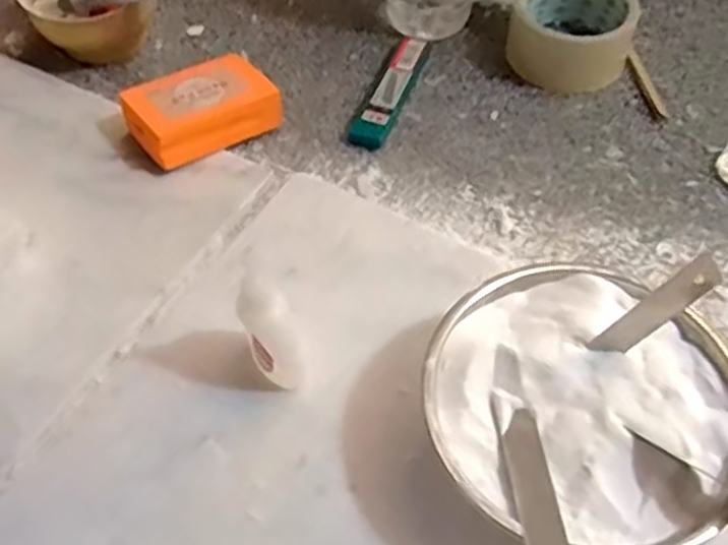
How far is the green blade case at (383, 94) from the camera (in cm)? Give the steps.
Opposite edges: (419, 40), (359, 146)
Actual size ~ 8.9 cm
Size in pixels = sqrt((419 - 359)**2 + (146 - 40)**2) = 122 px
Focal length ~ 780 px
Depth = focal length * actual size / size in pixels = 780 * 8.9 / 122 = 56.9 cm
